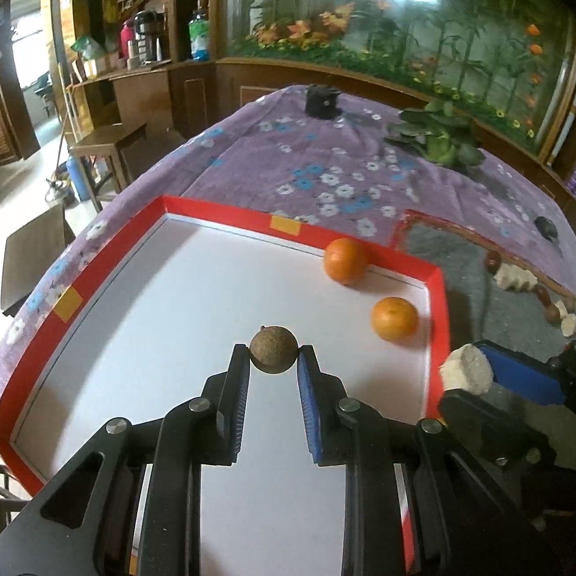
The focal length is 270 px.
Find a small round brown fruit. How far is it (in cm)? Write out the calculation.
Location: (274, 349)
Edges: (249, 350), (297, 350)
Size in pixels = 297 - 249 = 48 px
Actual size: about 2.1 cm
Distance = focal length * actual size / size in pixels = 270 * 2.1 / 48 = 11.8 cm
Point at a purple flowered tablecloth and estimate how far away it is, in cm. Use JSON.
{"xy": [320, 146], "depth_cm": 36.4}
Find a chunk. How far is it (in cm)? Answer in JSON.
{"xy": [467, 369], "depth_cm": 8.7}
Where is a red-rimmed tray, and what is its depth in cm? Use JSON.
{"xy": [231, 211], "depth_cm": 22.6}
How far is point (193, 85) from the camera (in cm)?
108.0
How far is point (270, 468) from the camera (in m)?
0.127
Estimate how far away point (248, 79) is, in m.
1.069
